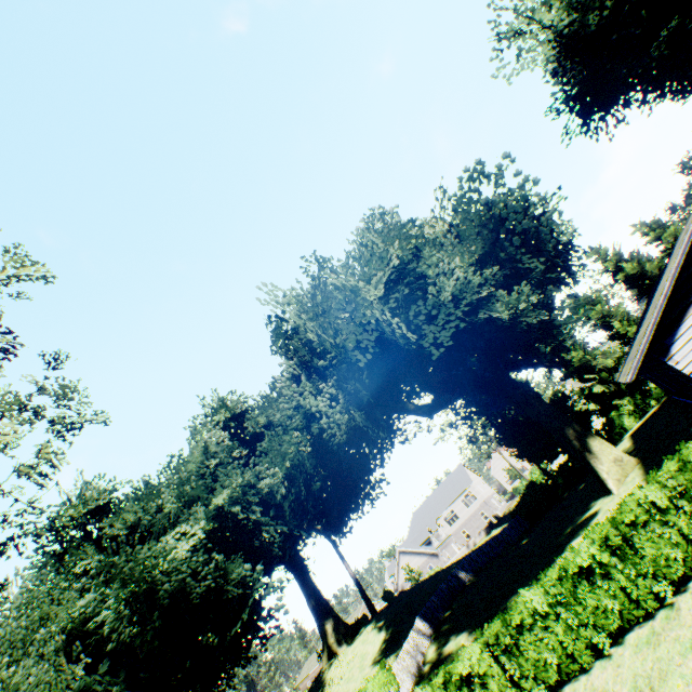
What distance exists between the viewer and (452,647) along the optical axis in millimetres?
19188

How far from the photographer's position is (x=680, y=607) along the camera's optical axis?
767cm

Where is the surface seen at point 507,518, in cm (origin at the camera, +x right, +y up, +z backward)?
(2492, -2659, -5334)

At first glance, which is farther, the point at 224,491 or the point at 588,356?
the point at 588,356

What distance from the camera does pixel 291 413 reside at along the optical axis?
72.4 feet

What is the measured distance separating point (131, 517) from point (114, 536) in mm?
2000

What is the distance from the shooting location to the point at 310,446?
32.3 meters

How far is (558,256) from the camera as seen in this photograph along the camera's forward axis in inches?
883

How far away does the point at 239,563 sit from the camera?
25.8m

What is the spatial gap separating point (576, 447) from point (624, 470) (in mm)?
2471

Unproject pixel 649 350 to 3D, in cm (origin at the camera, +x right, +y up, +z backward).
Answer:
(1085, -17, -1238)

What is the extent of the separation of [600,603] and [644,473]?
492 inches

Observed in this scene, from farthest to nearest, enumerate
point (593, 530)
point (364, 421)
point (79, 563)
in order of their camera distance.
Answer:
1. point (79, 563)
2. point (364, 421)
3. point (593, 530)

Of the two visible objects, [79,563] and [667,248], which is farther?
[667,248]

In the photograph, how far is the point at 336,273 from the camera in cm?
3080

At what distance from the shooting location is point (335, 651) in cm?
3350

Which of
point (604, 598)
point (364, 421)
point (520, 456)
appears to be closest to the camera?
point (604, 598)

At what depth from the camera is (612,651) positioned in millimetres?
8352

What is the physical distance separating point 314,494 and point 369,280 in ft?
89.6

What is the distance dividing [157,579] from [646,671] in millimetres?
22971

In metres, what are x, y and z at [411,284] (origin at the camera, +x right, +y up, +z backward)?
(3.42, 3.20, -18.11)

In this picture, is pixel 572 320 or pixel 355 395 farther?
pixel 572 320

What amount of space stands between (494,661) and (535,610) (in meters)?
2.45
